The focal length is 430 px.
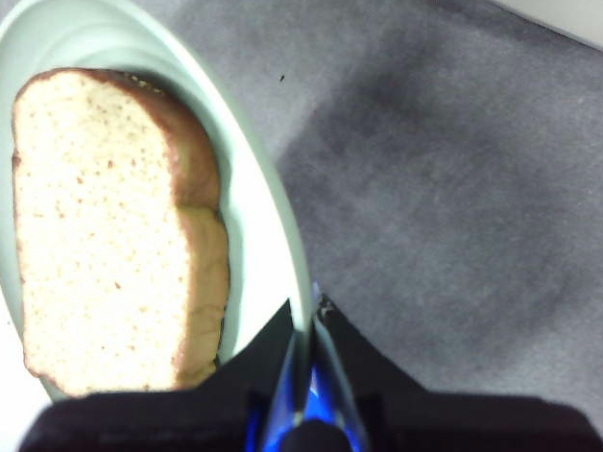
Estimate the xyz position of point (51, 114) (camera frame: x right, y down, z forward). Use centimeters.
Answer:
(-9.4, -4.2, 16.5)

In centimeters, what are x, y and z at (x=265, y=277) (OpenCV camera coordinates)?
(-1.2, 1.8, 14.8)

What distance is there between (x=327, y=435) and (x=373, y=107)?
25.2 cm

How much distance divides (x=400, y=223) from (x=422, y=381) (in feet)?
0.31

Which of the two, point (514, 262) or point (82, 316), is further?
point (514, 262)

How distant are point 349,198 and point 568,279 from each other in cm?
13.4

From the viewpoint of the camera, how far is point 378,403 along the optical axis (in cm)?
6.3

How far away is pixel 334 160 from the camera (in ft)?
0.99

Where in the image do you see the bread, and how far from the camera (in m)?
(99,235), 0.164 m

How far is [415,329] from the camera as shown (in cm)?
25.6

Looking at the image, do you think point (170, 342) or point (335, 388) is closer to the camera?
point (335, 388)

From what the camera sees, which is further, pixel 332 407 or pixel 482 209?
pixel 482 209

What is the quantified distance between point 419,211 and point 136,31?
18.1cm

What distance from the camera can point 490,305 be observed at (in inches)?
9.47

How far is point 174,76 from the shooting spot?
14.9 cm

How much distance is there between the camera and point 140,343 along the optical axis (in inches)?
6.32

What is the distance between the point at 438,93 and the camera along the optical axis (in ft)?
0.90

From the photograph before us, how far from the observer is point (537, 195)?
23.7 cm
